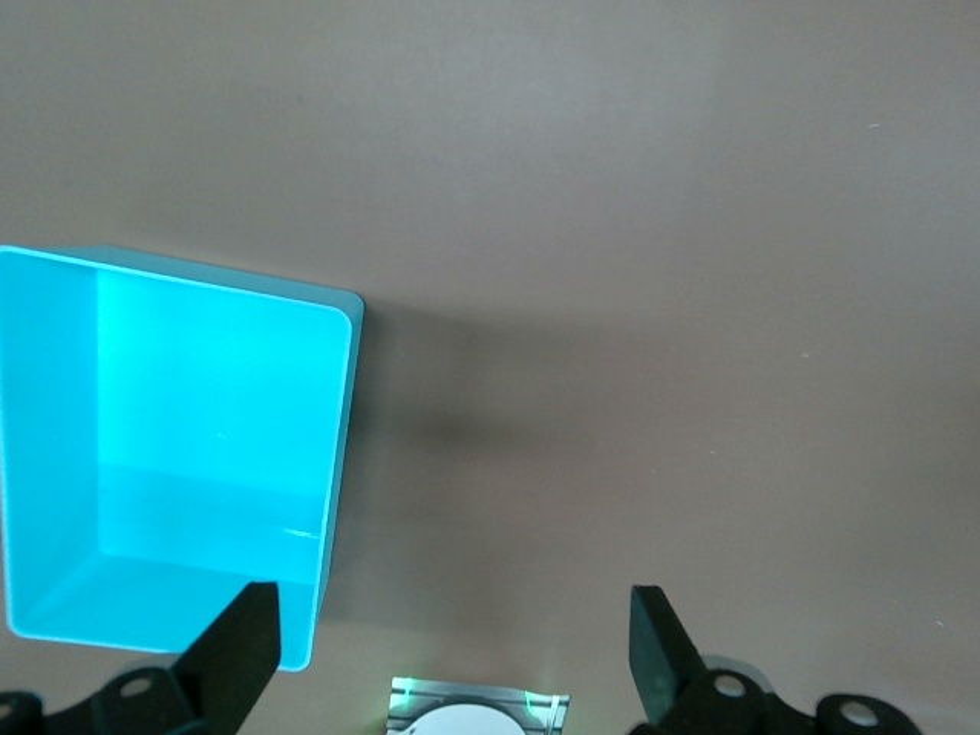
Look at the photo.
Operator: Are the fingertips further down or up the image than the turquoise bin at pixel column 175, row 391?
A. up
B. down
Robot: B
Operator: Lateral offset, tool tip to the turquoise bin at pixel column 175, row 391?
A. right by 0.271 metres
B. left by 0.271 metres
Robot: B
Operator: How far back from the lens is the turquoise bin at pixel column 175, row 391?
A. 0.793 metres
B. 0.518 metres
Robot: B
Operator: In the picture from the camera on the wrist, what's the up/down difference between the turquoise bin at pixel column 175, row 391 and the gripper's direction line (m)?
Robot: up by 0.016 metres
